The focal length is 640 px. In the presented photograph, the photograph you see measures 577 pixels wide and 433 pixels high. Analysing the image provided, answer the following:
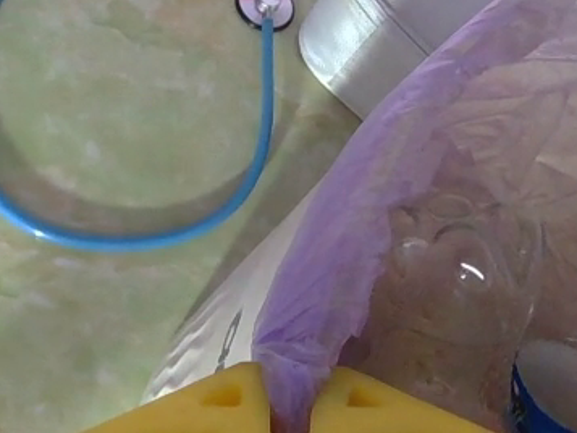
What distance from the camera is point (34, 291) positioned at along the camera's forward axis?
35.4 centimetres

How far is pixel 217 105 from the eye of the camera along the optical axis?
1.394 ft

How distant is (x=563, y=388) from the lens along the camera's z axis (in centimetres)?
23.6

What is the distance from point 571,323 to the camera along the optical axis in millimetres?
236

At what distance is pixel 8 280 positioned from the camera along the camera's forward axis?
1.152ft

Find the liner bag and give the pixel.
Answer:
(411, 180)

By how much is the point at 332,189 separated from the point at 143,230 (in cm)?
29.9

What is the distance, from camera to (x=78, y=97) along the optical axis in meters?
0.39

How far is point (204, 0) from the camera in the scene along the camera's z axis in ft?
1.46

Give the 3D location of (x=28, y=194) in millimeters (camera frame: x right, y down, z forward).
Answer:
(-151, -13, 366)

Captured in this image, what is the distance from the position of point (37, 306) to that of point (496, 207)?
26.0 cm

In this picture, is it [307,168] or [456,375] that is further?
[307,168]

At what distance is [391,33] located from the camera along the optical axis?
388 millimetres

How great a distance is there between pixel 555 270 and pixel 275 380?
0.17 metres

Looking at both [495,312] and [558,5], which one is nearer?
[558,5]

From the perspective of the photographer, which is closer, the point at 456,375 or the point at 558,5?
the point at 558,5

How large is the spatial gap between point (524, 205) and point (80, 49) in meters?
0.31

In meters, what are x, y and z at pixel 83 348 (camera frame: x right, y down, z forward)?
(-0.113, 0.072, 0.356)
